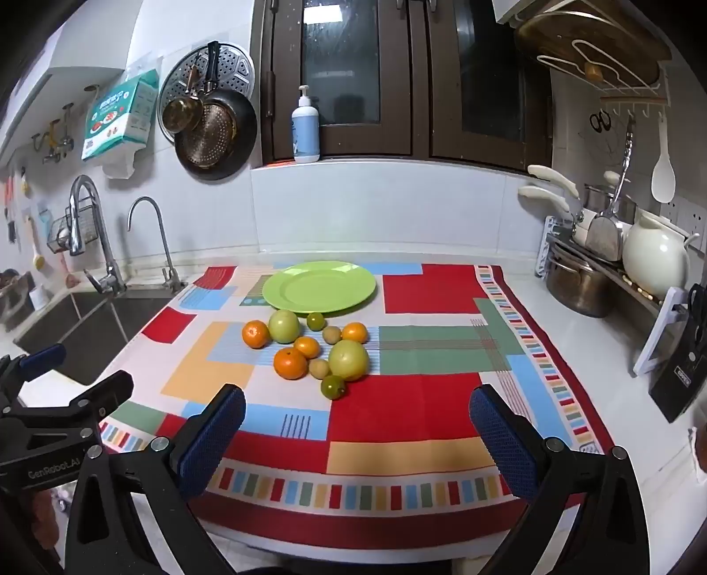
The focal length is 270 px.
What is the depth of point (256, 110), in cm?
48.4
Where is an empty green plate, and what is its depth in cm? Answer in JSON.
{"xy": [319, 286], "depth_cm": 54.3}
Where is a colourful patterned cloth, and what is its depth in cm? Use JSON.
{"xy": [398, 412], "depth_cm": 28.3}
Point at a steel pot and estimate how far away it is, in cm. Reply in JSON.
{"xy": [577, 283], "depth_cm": 43.6}
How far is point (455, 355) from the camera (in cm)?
36.2
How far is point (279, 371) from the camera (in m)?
0.322
